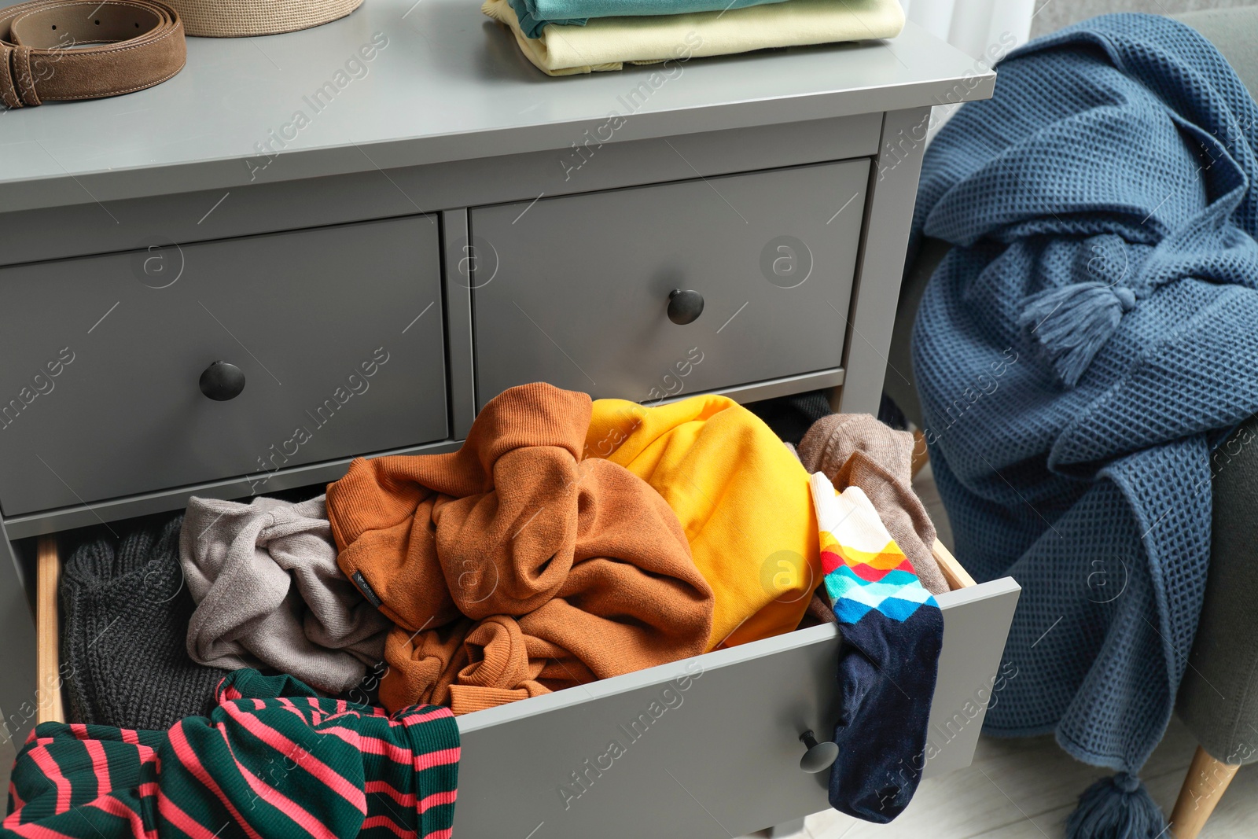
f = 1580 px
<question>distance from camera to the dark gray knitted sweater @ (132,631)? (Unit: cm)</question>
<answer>Roughly 168.7 centimeters from the viewpoint.</answer>
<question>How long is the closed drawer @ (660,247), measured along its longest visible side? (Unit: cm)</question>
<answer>My estimate is 46.4 centimeters.</answer>
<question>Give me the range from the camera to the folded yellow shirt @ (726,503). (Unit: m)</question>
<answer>Roughly 1.786 meters.</answer>
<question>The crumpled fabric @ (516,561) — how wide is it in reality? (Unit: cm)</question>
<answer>About 40.9 centimeters across.</answer>
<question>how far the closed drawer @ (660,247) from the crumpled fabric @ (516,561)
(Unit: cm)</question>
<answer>roughly 45.0 centimeters</answer>
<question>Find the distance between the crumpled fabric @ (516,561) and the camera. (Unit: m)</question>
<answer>Roughly 1.630 meters from the viewpoint.</answer>
